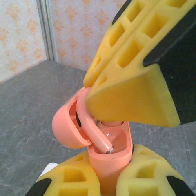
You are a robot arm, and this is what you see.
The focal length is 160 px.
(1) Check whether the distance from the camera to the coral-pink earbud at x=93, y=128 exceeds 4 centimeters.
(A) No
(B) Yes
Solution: B
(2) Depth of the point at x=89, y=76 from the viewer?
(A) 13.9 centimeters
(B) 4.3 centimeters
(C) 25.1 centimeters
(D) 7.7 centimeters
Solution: D
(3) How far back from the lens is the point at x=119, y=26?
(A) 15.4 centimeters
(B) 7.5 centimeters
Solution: B
